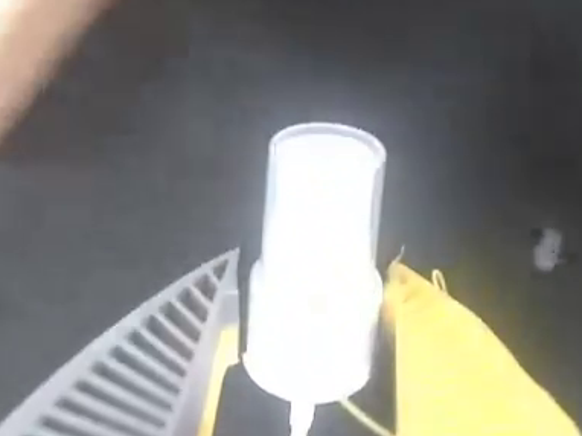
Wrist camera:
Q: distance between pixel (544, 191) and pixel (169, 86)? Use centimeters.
10.7 cm

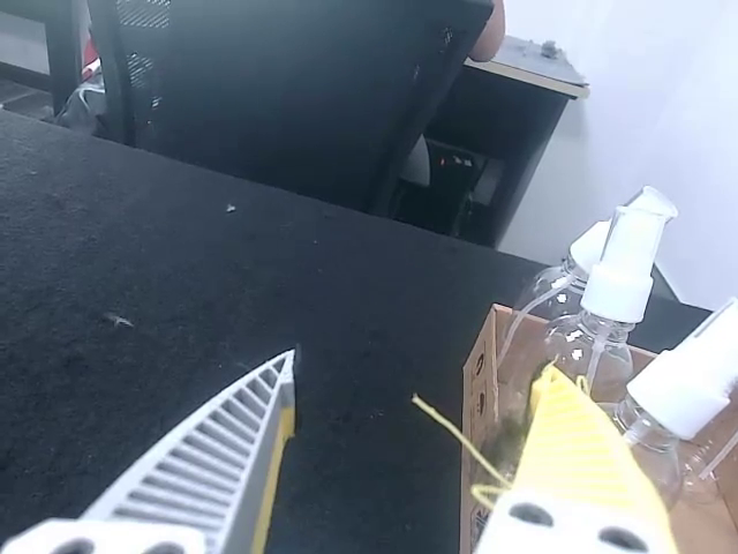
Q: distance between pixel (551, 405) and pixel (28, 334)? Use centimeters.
28.7 cm

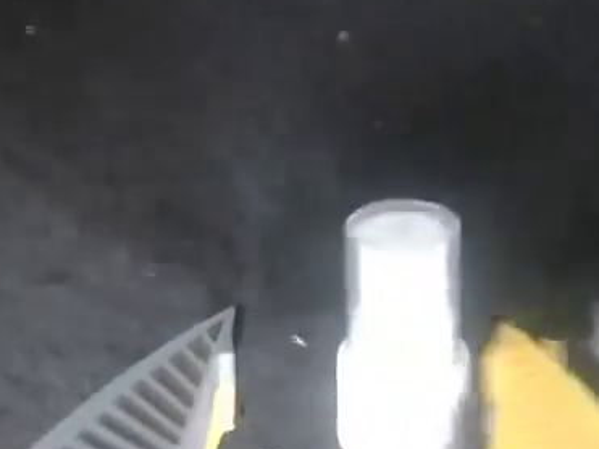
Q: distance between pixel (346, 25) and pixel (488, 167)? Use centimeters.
3.3 cm

